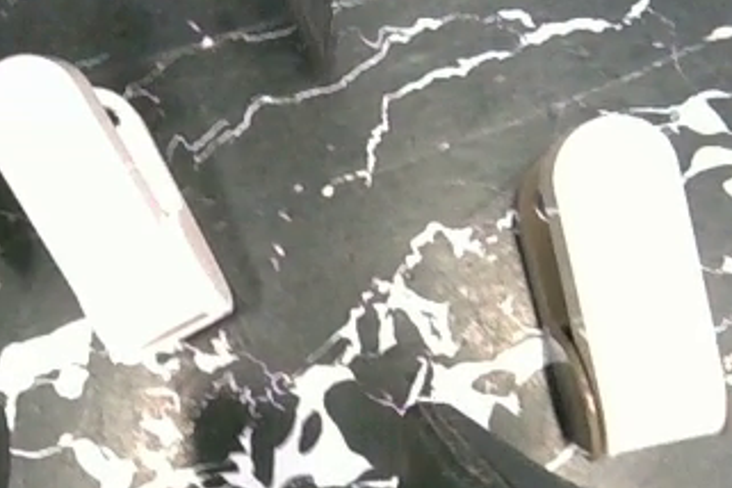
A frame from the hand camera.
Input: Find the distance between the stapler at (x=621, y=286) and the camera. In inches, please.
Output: 6.4 inches.
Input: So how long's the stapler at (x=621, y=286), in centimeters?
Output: 6.2 centimeters.
